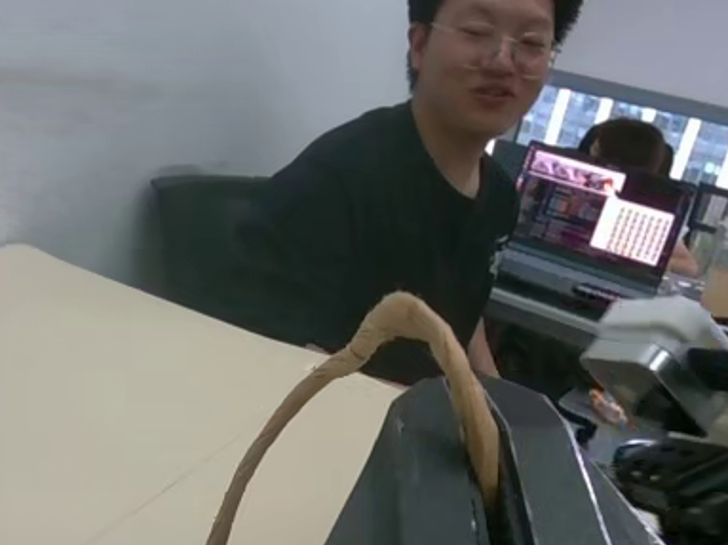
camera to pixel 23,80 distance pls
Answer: roughly 31.9 inches
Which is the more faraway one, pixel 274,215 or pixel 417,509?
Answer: pixel 274,215
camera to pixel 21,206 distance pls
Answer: roughly 33.5 inches
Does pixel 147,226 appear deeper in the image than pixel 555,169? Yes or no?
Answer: no
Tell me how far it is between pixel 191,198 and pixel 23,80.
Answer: roughly 10.4 inches
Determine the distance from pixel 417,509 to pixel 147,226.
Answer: roughly 40.7 inches
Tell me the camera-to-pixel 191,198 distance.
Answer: roughly 40.1 inches
